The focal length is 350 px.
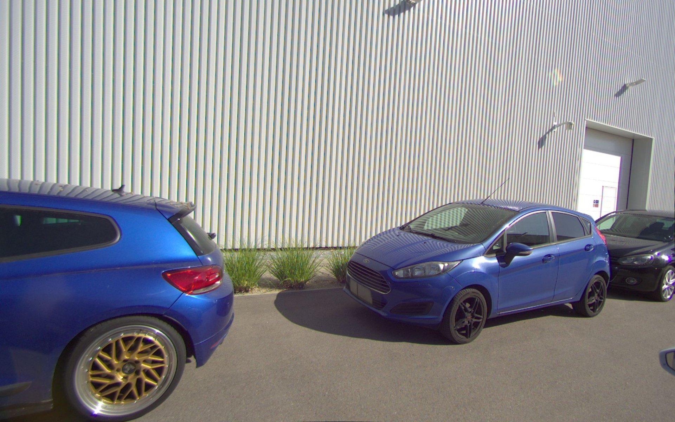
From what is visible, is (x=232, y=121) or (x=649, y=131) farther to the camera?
(x=649, y=131)

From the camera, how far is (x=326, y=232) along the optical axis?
7.96 meters

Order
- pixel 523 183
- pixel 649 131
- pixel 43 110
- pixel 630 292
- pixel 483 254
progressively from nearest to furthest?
pixel 483 254 < pixel 43 110 < pixel 630 292 < pixel 523 183 < pixel 649 131

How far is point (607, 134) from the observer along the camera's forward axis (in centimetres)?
1447

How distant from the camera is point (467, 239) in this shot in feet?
12.3

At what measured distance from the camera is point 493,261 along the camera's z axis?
373 centimetres

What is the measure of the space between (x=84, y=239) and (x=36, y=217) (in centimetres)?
30

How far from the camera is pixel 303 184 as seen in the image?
25.0 ft

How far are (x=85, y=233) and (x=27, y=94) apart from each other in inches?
200

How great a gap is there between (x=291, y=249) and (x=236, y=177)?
8.22 feet

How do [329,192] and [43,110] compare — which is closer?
[43,110]

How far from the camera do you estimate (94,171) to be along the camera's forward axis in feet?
19.2

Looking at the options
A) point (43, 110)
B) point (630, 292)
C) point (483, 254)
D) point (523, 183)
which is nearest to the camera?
point (483, 254)

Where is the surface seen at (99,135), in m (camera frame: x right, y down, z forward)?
(-4.08, -1.27, 5.87)

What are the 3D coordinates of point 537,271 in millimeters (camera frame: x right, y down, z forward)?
(2325, 658, 4087)

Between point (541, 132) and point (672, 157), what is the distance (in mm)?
9792

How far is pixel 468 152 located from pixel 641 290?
5086mm

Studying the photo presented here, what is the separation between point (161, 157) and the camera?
632 cm

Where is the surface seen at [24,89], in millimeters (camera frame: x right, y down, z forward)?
(-4891, -1850, 5357)

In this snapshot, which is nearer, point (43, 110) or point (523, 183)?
point (43, 110)

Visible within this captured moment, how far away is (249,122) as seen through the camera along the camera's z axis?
6.98 metres

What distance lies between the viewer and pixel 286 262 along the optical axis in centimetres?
505

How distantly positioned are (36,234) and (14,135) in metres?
4.90
